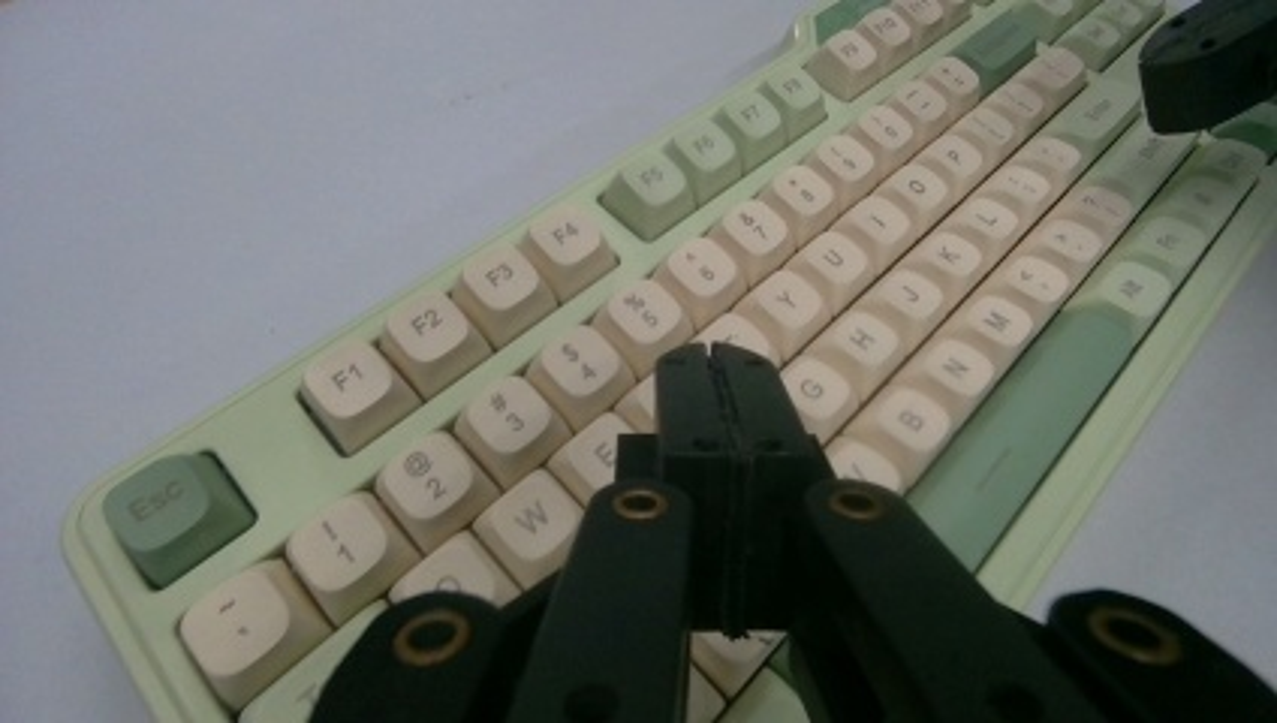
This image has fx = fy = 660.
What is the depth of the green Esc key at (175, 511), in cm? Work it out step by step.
Real size: about 1.9 cm
Edge pixels: (147, 469), (207, 559)
Apparent size = sqrt((207 - 147)^2 + (559 - 469)^2) = 108 px
Depth = focal length * real size / apparent size = 660 * 1.9 / 108 = 11.6 cm
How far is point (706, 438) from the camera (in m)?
0.07
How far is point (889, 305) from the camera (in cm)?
15.5
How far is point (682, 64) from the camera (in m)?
0.26
